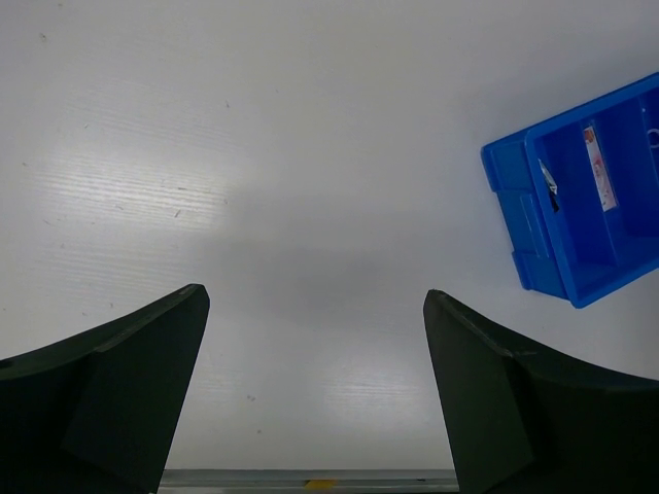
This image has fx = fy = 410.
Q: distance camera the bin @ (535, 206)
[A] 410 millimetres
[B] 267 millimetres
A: [A] 410 millimetres
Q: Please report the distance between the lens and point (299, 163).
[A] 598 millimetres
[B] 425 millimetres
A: [B] 425 millimetres
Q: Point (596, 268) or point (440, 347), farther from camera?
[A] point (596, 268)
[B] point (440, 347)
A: [A] point (596, 268)
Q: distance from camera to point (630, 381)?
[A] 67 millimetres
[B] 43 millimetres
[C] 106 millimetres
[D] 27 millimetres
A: [A] 67 millimetres
